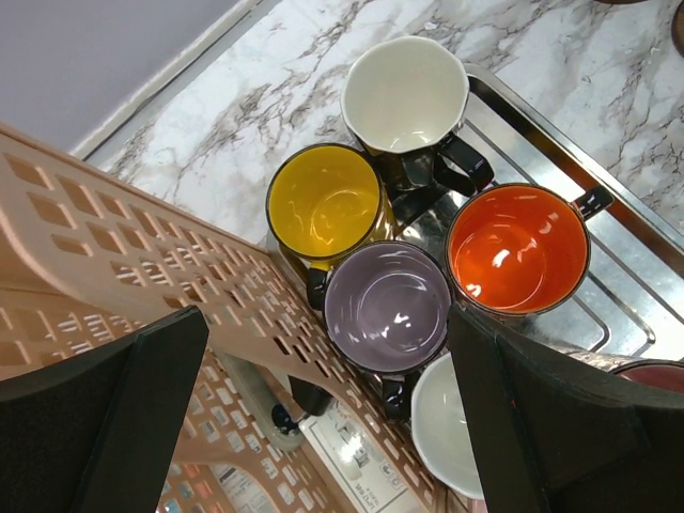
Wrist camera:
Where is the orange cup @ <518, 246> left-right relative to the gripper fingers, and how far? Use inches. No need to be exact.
Right by 6 inches.
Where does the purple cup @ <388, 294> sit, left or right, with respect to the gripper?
Right.
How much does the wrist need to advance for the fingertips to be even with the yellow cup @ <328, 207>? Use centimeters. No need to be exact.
20 centimeters.
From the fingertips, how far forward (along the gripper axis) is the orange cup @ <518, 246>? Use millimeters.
145 millimeters.
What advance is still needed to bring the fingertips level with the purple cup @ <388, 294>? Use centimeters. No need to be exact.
13 centimeters.
